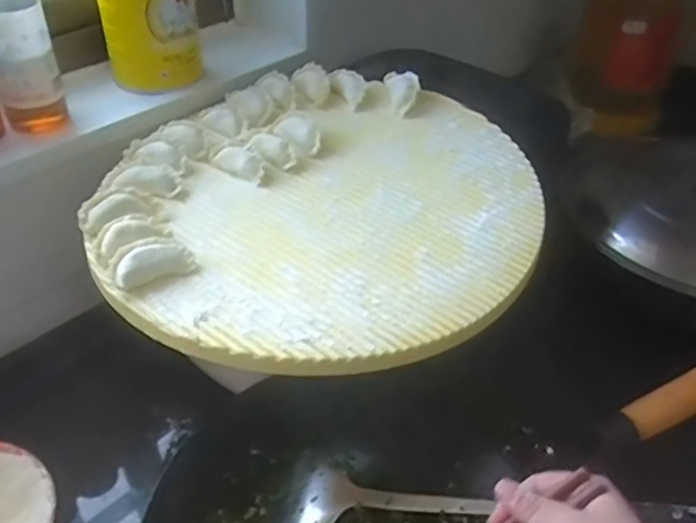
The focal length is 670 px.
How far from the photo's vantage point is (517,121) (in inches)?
33.92

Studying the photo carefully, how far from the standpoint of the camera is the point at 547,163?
0.830 meters

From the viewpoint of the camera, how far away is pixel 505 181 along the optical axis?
2.023 feet

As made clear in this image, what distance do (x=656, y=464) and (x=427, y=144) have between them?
0.673 meters

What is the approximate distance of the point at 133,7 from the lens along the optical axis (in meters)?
0.681

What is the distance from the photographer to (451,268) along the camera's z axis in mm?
539

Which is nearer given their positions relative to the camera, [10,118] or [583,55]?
[10,118]

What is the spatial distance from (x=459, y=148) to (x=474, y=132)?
2.9 cm

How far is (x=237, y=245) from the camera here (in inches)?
22.21

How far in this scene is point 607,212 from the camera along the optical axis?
0.804 m

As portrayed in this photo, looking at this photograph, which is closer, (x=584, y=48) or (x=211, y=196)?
(x=211, y=196)

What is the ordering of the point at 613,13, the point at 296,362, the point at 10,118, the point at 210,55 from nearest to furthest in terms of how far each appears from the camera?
1. the point at 296,362
2. the point at 10,118
3. the point at 210,55
4. the point at 613,13

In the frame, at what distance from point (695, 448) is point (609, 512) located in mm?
694

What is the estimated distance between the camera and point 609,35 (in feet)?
3.574

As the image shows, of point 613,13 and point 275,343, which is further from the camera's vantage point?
point 613,13

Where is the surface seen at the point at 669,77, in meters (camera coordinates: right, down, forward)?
(0.606, -0.345, 1.267)

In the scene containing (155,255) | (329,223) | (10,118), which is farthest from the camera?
(10,118)

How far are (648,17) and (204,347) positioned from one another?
3.021 feet

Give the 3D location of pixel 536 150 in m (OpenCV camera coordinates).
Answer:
(0.238, -0.140, 0.848)

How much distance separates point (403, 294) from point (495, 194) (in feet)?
0.499

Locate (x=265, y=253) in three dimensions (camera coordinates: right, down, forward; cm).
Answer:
(-6.8, -0.7, 55.6)

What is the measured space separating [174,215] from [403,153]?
22.6 centimetres

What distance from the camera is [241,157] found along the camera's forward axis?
0.630 m
